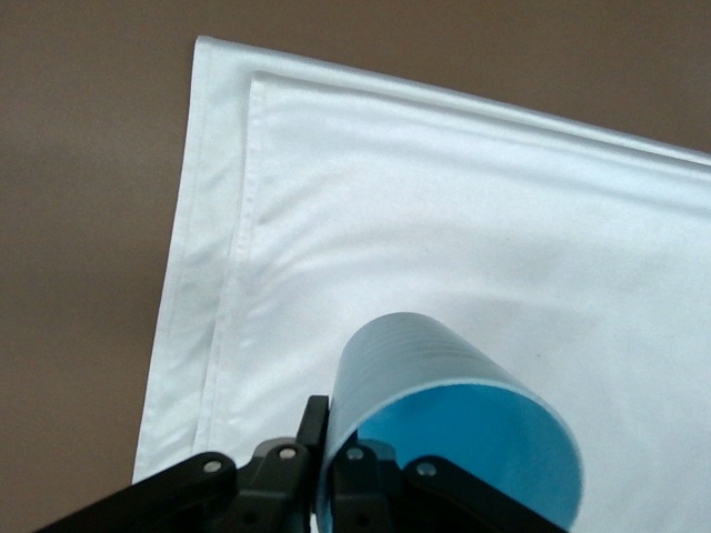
Question: Pixel x=680, y=240 to the cup near x=444, y=412, how far?
Answer: 10.2 inches

Question: Pixel x=139, y=160 and the cup near x=444, y=412: which one is nearer to the camera?
Answer: The cup near x=444, y=412

Question: How far does the camera sit from pixel x=156, y=73?
Answer: 11.3 inches

